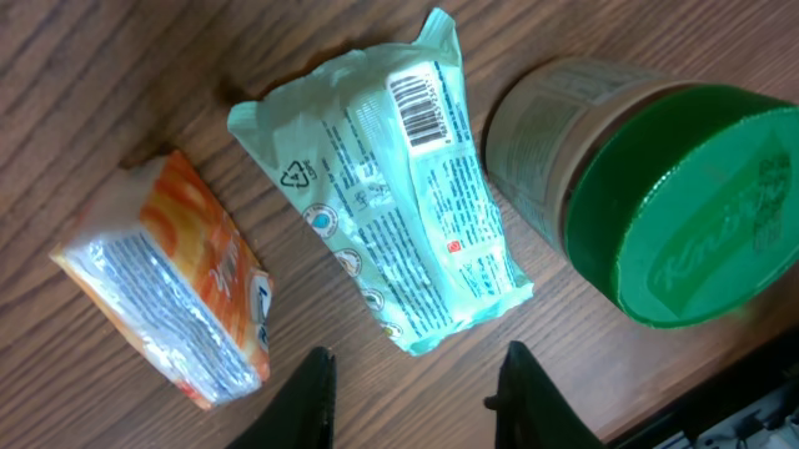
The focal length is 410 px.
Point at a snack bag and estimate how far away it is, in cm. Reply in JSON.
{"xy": [356, 135], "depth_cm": 13.3}
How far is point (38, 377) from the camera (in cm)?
17.6
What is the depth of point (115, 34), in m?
0.12
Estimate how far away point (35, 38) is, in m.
0.12
